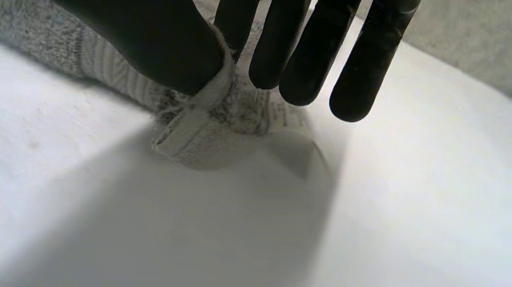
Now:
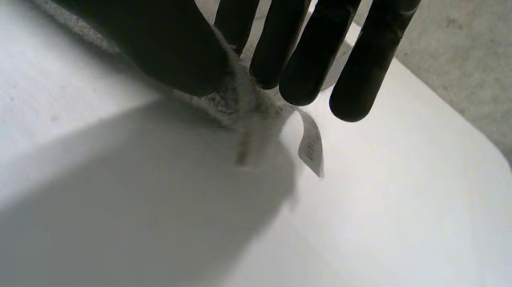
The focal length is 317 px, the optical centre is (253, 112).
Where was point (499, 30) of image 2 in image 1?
out of view
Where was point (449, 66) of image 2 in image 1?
[431, 23]
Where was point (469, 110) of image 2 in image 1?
[463, 61]
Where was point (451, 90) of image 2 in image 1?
[440, 46]
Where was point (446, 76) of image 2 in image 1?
[431, 33]
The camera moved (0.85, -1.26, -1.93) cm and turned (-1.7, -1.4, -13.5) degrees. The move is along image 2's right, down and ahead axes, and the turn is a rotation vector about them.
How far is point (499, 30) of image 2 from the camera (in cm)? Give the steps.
Match in image 1: out of view, so can't triangulate
Depth ≈ 53.0 cm
